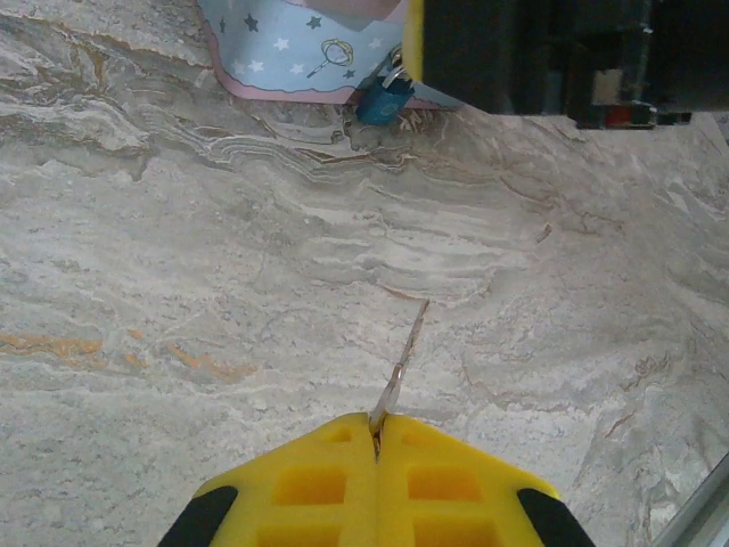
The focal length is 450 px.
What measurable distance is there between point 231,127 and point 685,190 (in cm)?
46.9

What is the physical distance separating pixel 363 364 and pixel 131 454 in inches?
3.79

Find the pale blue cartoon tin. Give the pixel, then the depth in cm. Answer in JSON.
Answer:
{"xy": [297, 39], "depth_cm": 18.6}

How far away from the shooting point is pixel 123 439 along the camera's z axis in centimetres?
14.7

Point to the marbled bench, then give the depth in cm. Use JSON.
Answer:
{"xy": [172, 286], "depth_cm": 17.1}

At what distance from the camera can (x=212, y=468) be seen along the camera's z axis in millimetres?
157

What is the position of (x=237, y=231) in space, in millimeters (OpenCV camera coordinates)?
(-57, -18, 192)

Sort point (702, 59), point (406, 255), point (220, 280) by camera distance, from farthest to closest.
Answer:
point (406, 255) > point (220, 280) > point (702, 59)

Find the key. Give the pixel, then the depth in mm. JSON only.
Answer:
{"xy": [401, 359], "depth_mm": 209}

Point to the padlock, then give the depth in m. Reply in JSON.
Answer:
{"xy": [382, 101], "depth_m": 0.237}

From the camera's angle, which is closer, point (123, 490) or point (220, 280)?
point (123, 490)

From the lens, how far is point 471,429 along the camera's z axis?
0.221 metres

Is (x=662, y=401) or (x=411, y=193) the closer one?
(x=411, y=193)

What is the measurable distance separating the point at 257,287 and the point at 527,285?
172mm

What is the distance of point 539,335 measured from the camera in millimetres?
270

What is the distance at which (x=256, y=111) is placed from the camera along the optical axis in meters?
0.217

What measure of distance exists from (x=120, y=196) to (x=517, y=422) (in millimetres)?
217

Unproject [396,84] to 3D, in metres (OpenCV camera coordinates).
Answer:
(0.014, -0.100, 0.235)

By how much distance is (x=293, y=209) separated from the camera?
8.26 inches

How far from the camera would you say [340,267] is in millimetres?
213

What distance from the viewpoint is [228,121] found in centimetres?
20.7
